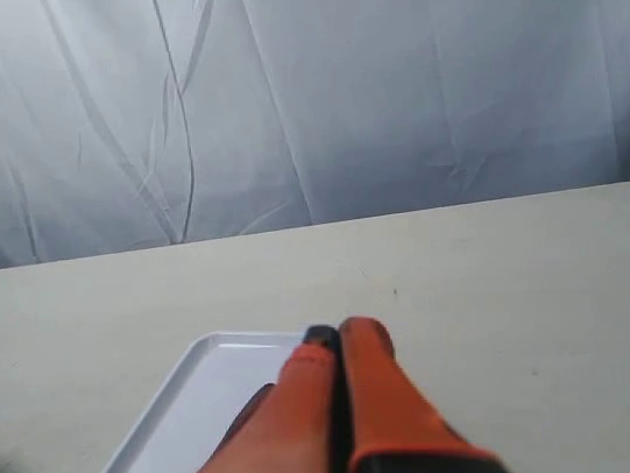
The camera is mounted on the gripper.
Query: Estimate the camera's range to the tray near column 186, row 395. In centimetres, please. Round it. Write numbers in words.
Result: fifty-nine centimetres
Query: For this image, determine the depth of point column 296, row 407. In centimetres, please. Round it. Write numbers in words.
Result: eight centimetres
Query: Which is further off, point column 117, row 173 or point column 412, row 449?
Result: point column 117, row 173
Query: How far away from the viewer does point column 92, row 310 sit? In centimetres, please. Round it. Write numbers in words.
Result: seventy-eight centimetres
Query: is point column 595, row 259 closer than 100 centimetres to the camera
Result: yep
